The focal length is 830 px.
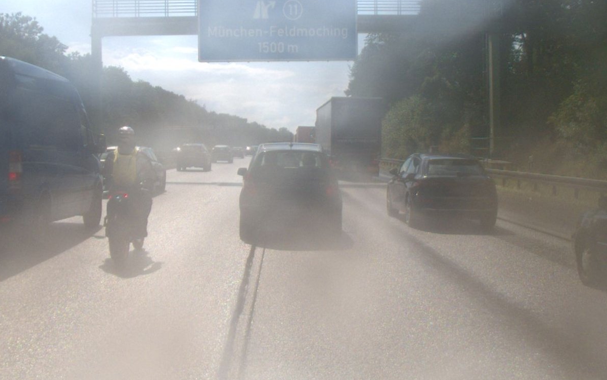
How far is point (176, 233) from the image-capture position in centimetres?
1463

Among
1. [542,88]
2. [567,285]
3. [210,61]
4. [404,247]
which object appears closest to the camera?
[567,285]

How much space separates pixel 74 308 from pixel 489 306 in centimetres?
400

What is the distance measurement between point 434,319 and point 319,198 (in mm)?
6101

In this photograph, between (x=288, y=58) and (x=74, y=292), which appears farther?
(x=288, y=58)

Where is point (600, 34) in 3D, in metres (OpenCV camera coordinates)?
(14.78, -7.35, 40.93)

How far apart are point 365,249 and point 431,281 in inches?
123

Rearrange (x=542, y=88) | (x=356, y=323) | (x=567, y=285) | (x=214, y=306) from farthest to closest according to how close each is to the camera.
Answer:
(x=542, y=88), (x=567, y=285), (x=214, y=306), (x=356, y=323)

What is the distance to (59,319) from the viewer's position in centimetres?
732

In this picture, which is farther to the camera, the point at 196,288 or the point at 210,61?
the point at 210,61

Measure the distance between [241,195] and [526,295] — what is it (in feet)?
18.7

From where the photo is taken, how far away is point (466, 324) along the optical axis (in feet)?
24.2

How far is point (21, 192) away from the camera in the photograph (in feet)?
35.8

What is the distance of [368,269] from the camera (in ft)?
35.0

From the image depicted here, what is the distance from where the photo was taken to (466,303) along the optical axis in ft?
27.4

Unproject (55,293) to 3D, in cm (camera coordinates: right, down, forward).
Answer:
(-255, 102, 853)

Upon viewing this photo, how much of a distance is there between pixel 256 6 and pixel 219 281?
109ft

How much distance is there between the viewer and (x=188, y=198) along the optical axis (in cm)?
2419

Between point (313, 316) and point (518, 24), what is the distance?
44914mm

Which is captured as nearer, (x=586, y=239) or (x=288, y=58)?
(x=586, y=239)

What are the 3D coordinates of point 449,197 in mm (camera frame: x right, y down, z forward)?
(2790, 128, 15840)

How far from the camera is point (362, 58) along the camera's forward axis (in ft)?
135

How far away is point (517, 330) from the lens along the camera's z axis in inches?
274
